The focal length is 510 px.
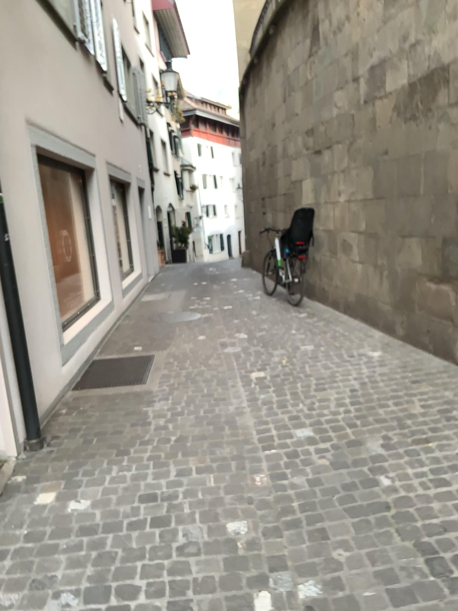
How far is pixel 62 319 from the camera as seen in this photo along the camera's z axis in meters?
4.61

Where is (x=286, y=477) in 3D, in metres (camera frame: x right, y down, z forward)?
(0.30, 0.94, 2.78)

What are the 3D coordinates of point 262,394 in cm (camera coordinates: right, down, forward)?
(25, 70, 401)

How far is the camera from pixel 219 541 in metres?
2.31

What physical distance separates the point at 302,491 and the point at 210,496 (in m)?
0.48

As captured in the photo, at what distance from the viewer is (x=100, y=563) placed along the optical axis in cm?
220

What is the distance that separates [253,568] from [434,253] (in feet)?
10.4

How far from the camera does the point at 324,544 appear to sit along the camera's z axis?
88.2 inches

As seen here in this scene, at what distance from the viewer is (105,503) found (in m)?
2.65

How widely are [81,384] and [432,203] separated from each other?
3412 millimetres

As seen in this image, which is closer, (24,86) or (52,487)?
(52,487)

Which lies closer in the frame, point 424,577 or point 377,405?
point 424,577

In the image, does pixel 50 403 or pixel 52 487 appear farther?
pixel 50 403

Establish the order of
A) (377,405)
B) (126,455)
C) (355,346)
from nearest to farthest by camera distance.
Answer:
(126,455), (377,405), (355,346)

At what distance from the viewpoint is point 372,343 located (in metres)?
4.88

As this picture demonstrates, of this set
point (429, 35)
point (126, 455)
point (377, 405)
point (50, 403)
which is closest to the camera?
point (126, 455)

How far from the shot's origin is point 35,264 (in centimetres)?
385

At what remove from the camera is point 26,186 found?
3.78 meters

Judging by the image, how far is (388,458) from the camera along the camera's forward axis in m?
2.83

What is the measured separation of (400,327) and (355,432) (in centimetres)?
200

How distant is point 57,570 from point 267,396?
2087 mm

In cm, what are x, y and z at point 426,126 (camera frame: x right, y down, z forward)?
(164, -147, 427)

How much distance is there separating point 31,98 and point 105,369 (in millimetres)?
2469
